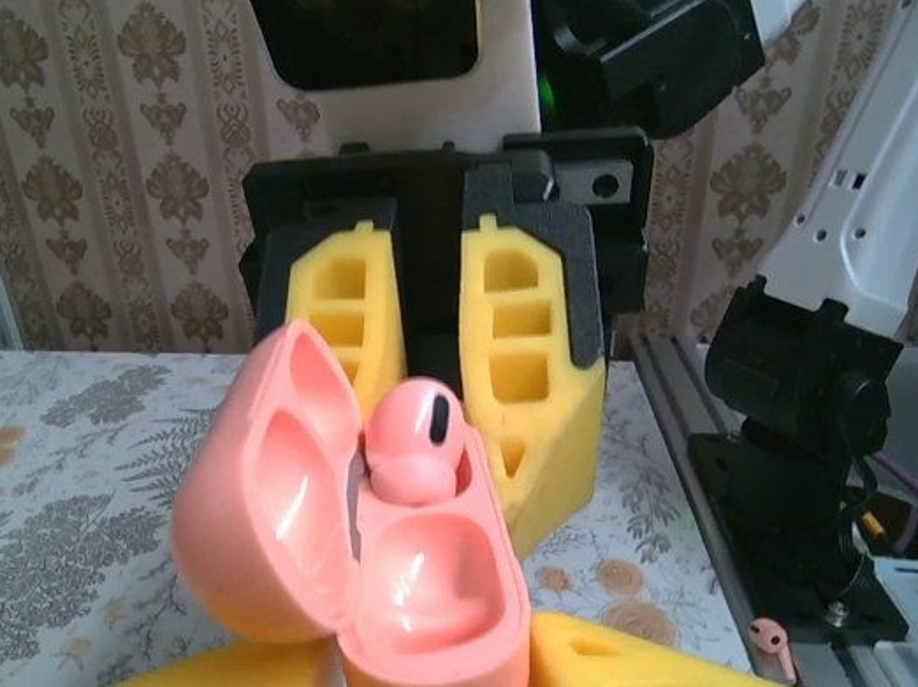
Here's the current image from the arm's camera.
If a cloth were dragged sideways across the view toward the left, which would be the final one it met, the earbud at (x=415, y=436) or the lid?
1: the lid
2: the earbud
1
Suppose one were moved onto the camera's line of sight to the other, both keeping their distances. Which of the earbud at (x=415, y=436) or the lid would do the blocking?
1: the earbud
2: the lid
2
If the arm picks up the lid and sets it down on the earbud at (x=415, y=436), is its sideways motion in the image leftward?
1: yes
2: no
2
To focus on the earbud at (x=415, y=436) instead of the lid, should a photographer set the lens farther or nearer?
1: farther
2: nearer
1
